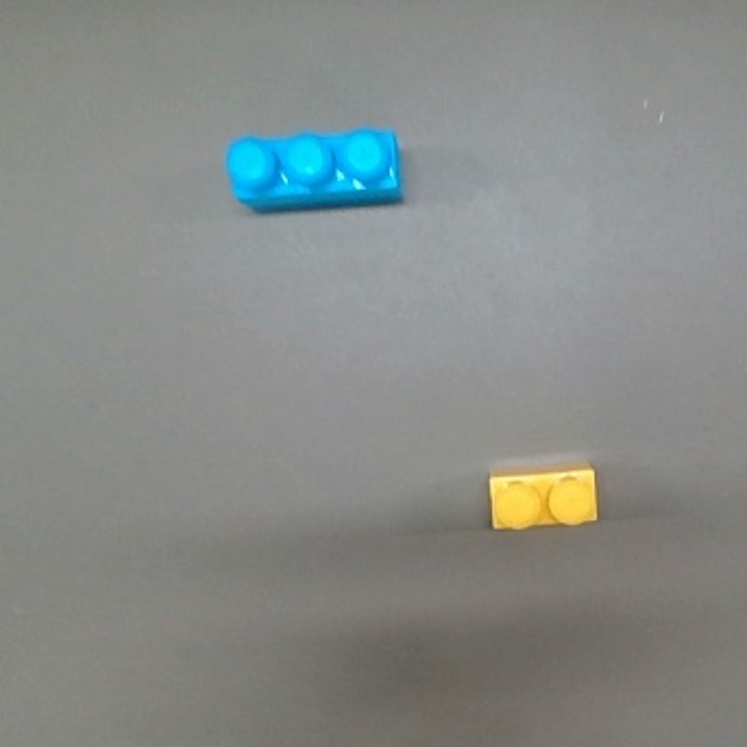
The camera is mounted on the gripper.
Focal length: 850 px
Operator: Roughly how long would you say the blue brick seen at (312, 170) is?
A) 0.158 m
B) 0.030 m
C) 0.091 m
D) 0.052 m
Robot: C)
Operator: Width across the blue brick seen at (312, 170), please.
A) 0.043 m
B) 0.063 m
Robot: A)
Operator: Determine whether the yellow block seen at (560, 493) is wider than 0.019 m.
A) No
B) Yes
Robot: B)
Operator: please estimate depth for the yellow block seen at (560, 493)
A) 0.303 m
B) 0.184 m
C) 0.498 m
Robot: C)
Operator: What does the yellow block seen at (560, 493) measure lengthwise?
A) 0.007 m
B) 0.030 m
C) 0.014 m
D) 0.062 m
Robot: D)
